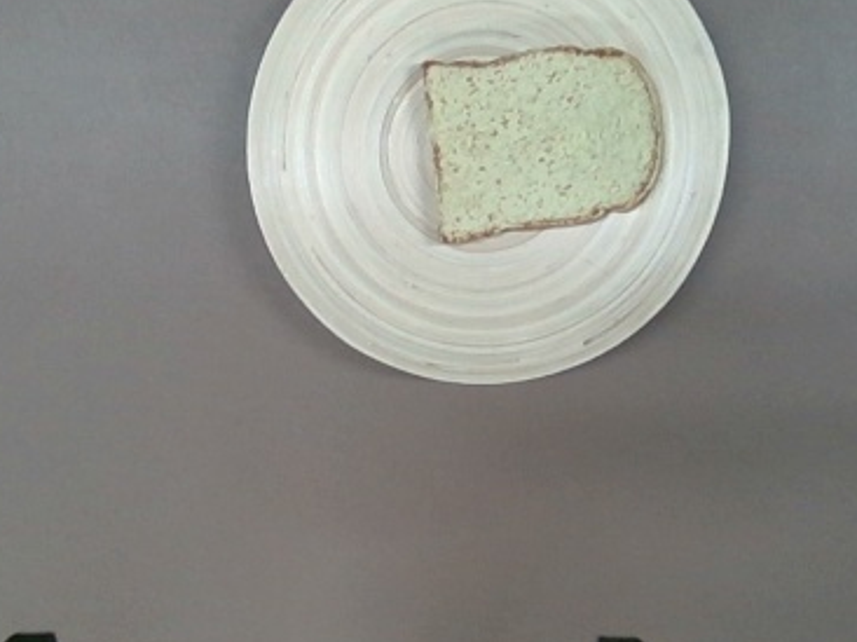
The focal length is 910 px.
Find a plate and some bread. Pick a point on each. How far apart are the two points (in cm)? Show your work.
Plate: pixel (333, 223), depth ≈ 60.6 cm
Bread: pixel (542, 141), depth ≈ 57.6 cm
Offset in the image plane ≈ 14.2 cm
Depth offset = 60.6 - 57.6 = 3.0 cm
Total distance = sqrt(offset in the image plane^2 + depth offset^2) = sqrt(14.2^2 + 3.0^2) = 14.5 cm
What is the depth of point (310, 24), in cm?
57.0
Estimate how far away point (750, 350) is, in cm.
62.9
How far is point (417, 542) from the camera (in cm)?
66.8
